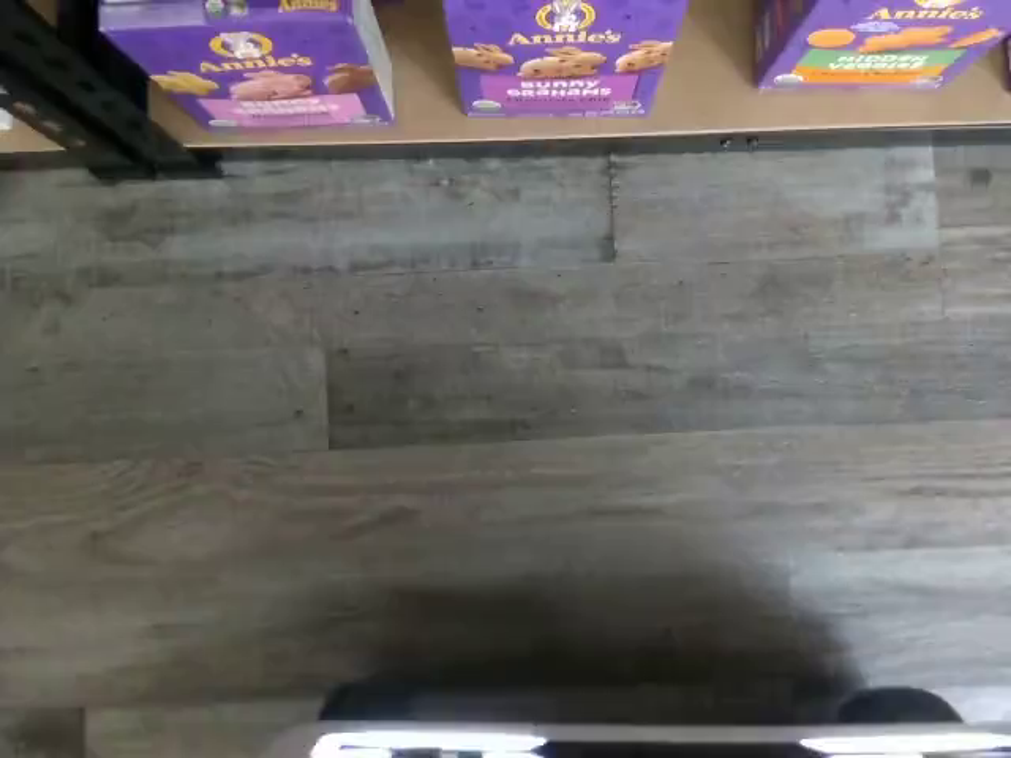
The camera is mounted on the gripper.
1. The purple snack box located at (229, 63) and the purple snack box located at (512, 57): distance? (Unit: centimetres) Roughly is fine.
17 cm
